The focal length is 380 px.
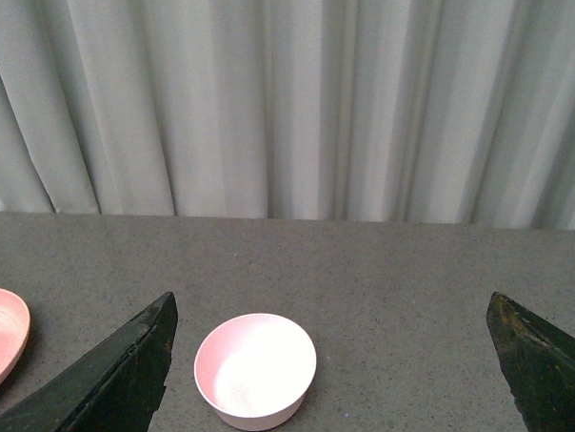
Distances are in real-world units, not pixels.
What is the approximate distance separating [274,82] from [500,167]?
1.385 feet

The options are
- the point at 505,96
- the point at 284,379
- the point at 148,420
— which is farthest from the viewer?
the point at 505,96

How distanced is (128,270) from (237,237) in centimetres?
17.6

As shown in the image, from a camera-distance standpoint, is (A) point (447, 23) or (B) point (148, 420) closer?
(B) point (148, 420)

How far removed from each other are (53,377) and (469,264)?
57.0 cm

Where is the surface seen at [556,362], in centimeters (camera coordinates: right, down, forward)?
(5.4, 3.0, 7.5)

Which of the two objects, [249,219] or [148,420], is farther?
[249,219]

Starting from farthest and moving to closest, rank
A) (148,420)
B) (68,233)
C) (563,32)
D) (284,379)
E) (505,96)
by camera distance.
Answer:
(68,233), (505,96), (563,32), (284,379), (148,420)

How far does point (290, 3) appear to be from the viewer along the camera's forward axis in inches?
20.68

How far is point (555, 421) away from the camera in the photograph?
76mm

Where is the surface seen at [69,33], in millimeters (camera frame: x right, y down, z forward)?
(-319, -266, 555)

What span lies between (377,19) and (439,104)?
0.171 metres

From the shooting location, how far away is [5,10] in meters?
0.516

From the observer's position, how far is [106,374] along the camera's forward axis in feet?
0.230

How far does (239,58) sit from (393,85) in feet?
0.780

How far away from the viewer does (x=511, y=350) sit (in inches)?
3.47

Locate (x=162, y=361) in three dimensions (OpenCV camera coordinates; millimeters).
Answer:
(-30, 35, 90)

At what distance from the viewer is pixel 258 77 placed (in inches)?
22.82

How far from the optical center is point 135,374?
0.259ft

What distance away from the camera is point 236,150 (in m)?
0.628

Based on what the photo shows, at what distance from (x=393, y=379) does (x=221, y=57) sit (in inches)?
18.85

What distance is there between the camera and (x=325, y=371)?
1.377ft
